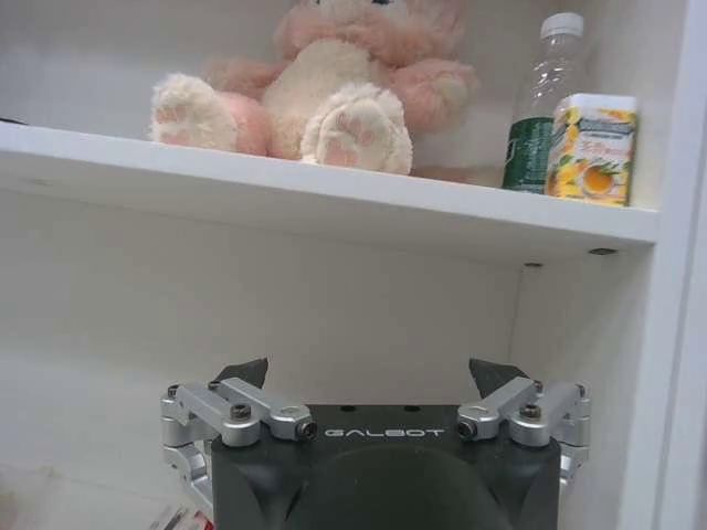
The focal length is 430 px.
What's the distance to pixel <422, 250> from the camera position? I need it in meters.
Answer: 0.446 meters.
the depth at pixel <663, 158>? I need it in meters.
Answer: 0.244 meters.
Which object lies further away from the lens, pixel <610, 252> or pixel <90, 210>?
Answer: Pixel <90, 210>.
